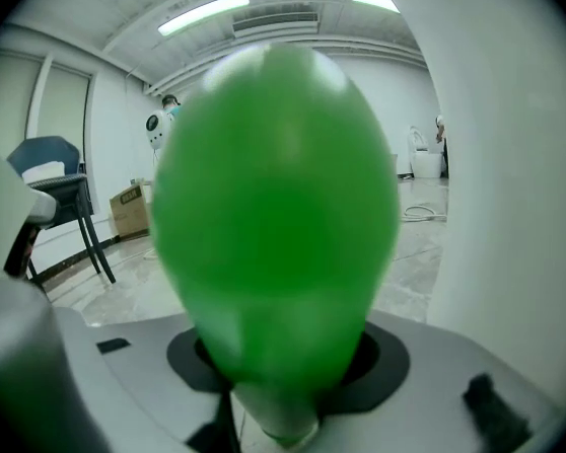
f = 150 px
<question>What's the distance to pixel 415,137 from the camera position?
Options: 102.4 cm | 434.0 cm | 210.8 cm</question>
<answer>210.8 cm</answer>
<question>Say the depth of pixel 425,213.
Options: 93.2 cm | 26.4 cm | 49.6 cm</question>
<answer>49.6 cm</answer>
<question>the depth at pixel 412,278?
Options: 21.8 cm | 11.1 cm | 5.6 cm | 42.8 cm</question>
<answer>21.8 cm</answer>
